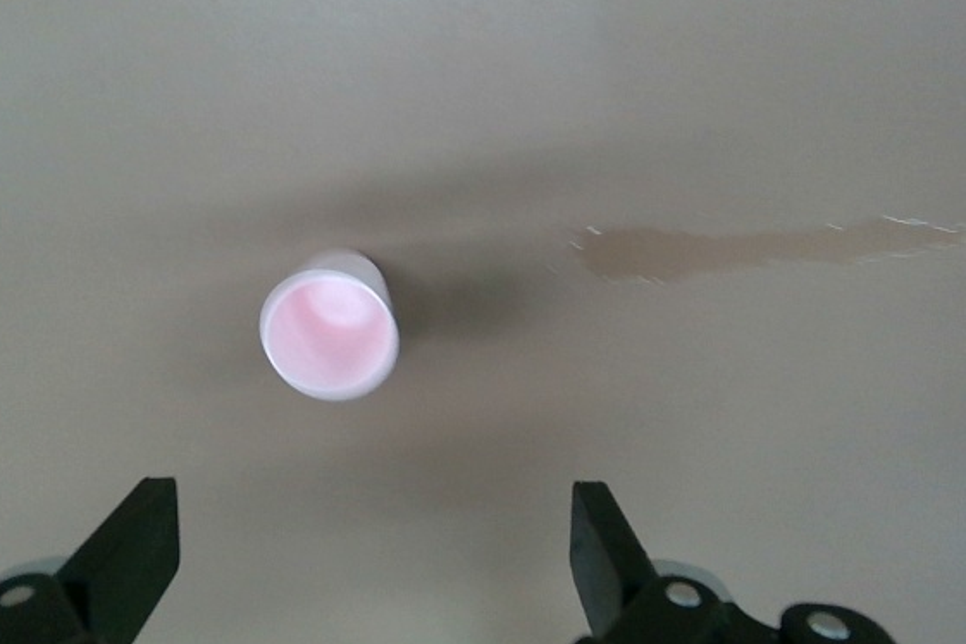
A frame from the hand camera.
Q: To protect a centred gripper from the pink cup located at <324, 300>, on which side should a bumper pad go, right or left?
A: left
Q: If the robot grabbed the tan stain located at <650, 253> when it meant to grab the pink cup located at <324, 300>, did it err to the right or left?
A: right
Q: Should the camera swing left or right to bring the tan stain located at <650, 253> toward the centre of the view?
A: right
